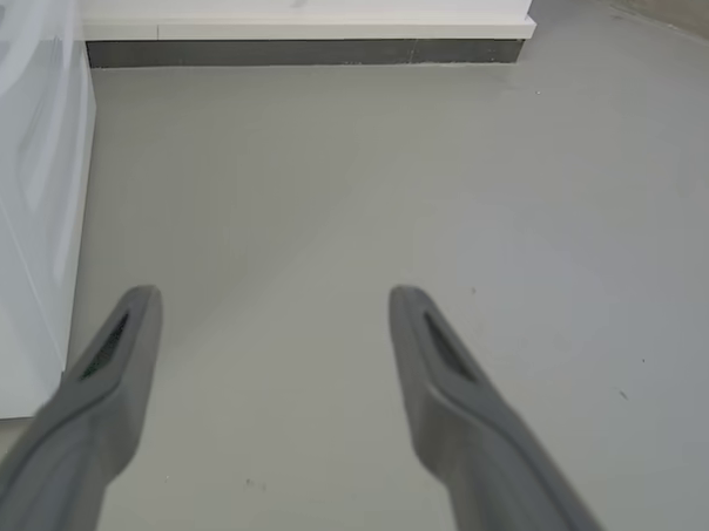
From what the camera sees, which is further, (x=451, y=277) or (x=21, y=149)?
(x=451, y=277)

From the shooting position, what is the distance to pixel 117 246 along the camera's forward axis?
2.071 ft

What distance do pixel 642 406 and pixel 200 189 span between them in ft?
1.798

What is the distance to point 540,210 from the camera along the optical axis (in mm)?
805

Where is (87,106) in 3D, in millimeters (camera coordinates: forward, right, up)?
(709, -345, 209)

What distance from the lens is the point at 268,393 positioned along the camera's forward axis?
21.79 inches

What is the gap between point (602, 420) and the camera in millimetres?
609

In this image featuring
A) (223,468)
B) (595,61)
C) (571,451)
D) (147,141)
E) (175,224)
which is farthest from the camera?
(595,61)

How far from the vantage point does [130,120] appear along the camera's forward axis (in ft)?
2.573

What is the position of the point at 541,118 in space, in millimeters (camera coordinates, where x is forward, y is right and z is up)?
(953, 286, 229)

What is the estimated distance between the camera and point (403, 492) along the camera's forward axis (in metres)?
0.518

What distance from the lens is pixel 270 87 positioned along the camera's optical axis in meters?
0.889

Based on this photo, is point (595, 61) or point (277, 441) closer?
point (277, 441)

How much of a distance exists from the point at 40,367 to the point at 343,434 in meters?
0.274

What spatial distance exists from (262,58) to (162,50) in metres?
0.156

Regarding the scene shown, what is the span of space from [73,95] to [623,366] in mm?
674

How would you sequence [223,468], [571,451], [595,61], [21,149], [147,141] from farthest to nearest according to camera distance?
[595,61], [147,141], [571,451], [223,468], [21,149]

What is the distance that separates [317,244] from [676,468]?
422 millimetres

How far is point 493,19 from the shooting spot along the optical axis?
97.7cm

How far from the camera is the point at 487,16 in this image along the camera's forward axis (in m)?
0.973

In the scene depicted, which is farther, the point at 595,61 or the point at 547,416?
the point at 595,61

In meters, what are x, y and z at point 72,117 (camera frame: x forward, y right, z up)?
(0.598, -0.309, 0.164)

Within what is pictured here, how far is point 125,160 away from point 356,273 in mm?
341
